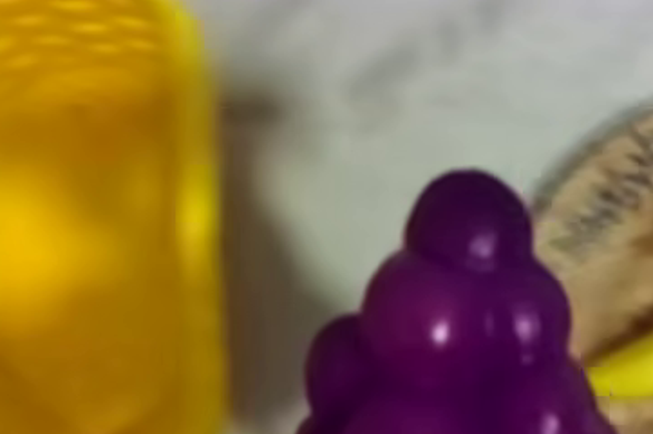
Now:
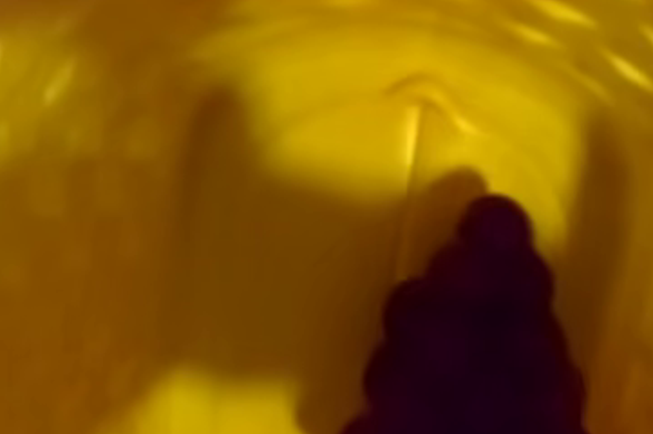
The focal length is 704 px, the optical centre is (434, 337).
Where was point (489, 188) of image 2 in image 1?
[118, 163]
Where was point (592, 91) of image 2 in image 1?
[153, 92]
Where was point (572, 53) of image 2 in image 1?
[126, 74]
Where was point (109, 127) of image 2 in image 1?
out of view
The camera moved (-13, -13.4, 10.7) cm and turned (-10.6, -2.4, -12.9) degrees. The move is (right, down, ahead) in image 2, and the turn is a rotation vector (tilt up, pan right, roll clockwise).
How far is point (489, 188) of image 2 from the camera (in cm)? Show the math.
Match in image 1: (118, 163)
Lens distortion: too large to triangulate
Depth ≈ 19.1 cm
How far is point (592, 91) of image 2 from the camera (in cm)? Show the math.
Match in image 1: (153, 92)
Lens distortion: too large to triangulate
Depth ≈ 17.4 cm
